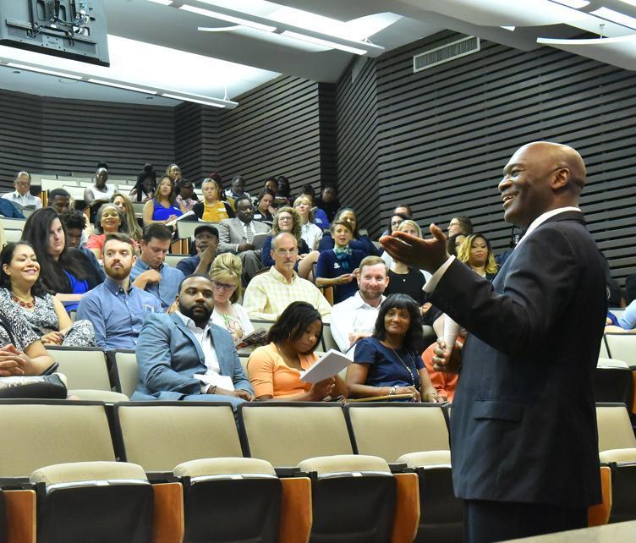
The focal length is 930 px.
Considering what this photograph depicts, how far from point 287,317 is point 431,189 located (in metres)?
6.03

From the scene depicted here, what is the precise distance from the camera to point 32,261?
396 cm

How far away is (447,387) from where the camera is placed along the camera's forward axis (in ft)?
14.9

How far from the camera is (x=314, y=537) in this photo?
2.81 metres

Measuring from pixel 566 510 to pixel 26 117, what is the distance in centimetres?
1350

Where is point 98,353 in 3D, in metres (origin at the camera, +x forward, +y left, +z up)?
(3.65, 0.86, -0.32)

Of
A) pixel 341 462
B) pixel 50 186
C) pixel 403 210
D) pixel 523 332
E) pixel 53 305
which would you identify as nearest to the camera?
pixel 523 332

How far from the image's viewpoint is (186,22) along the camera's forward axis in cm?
1030

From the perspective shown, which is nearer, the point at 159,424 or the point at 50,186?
the point at 159,424

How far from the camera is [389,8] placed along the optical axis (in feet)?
26.5

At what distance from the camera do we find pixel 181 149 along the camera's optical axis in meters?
14.5

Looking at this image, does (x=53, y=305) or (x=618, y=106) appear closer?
(x=53, y=305)

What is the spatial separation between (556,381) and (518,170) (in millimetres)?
393

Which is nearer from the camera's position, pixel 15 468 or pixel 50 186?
pixel 15 468

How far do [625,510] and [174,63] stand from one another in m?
10.9

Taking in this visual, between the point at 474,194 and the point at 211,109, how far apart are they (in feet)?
19.6

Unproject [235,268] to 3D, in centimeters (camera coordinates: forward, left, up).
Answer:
(477, 42, 2)

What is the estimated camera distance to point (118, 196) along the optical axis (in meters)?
7.15

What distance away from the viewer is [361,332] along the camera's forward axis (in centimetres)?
466

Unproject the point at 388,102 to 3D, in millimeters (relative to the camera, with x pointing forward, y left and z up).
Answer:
(10297, -780, 1864)

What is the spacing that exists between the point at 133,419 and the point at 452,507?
1.12 m

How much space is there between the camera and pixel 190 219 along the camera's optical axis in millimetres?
8586

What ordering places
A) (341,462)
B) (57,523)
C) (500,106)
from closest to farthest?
(57,523)
(341,462)
(500,106)
